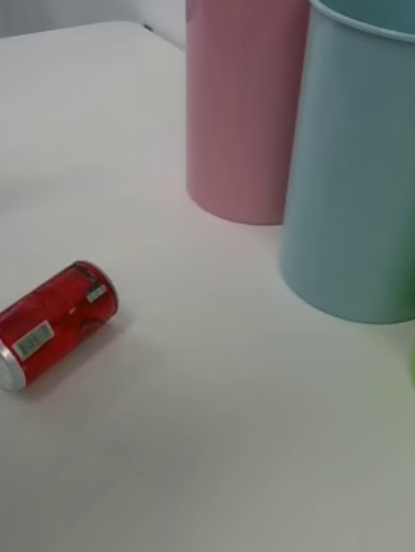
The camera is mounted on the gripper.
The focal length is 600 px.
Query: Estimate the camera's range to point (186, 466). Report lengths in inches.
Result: Roughly 15.0 inches.
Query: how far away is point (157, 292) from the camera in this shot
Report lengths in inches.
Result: Point (157, 292) sits about 20.4 inches away.
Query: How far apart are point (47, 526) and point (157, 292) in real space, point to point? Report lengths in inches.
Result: Just about 9.0 inches.
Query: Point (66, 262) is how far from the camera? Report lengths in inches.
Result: The depth is 21.5 inches.
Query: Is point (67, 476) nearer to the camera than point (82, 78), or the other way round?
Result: Point (67, 476) is closer.
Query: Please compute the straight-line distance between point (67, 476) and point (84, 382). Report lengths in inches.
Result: It's about 3.2 inches.
